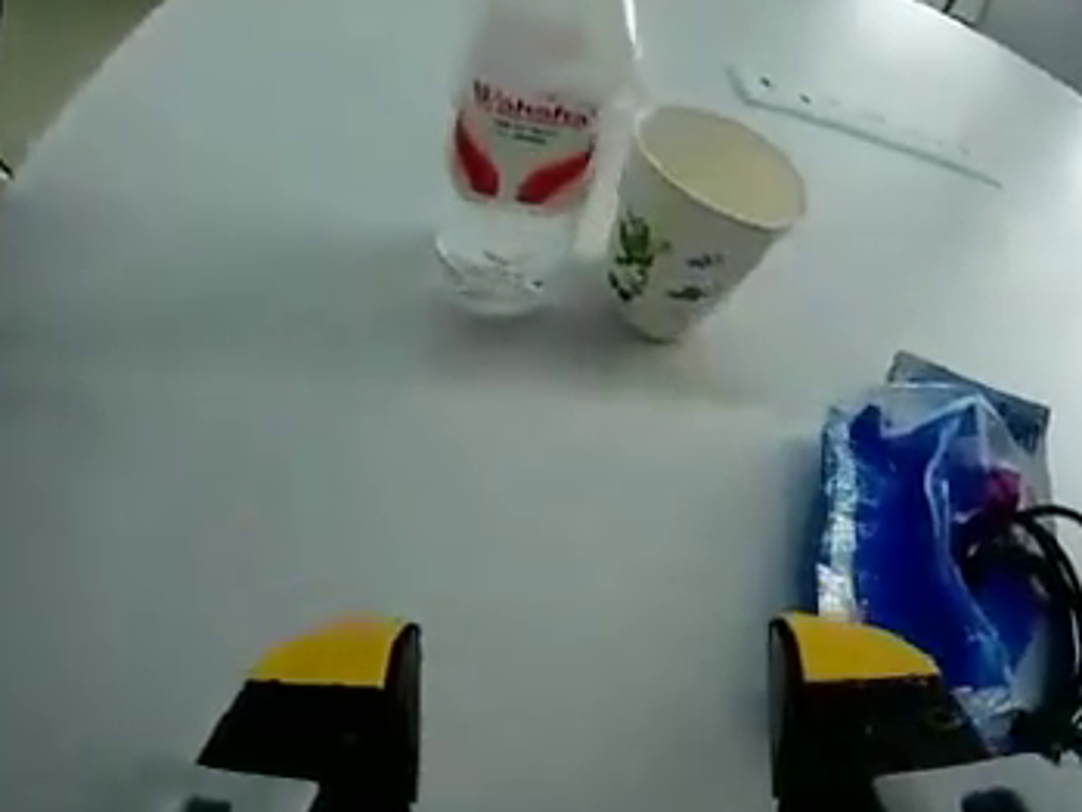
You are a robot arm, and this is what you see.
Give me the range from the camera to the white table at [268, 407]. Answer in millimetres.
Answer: ~212 millimetres
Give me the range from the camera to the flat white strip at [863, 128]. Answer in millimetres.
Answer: ~485 millimetres
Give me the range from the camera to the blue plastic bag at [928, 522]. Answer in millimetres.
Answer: ~217 millimetres
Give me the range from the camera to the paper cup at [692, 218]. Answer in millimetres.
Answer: ~221 millimetres
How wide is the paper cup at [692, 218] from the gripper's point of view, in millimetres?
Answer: ~61 millimetres
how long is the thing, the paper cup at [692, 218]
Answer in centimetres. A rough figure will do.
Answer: ~9 centimetres
